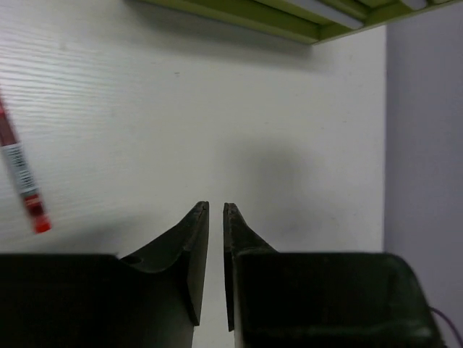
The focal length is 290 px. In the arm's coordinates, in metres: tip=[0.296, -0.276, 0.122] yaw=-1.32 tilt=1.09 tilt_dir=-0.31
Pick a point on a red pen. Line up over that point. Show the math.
Red pen: pixel (11, 148)
Where the gripper would land: (124, 194)
Error right in the picture ≈ -0.073 m
Error up in the picture ≈ 0.033 m
Picture right, in the arm's axes = (cos(yaw), sin(yaw)) = (cos(-1.32), sin(-1.32)) = (0.248, -0.969)
Picture up, in the arm's axes = (-sin(yaw), cos(yaw)) = (0.969, 0.248)
Move = error right * picture right + error up * picture up = -0.073 * (0.248, -0.969) + 0.033 * (0.969, 0.248) = (0.014, 0.079) m
New position = tip + move = (0.296, -0.276) + (0.014, 0.079) = (0.310, -0.197) m
Distance to move = sqrt(0.014^2 + 0.079^2) = 0.080 m
Lined up already (within 0.02 m)? 0.080 >= 0.02, so no
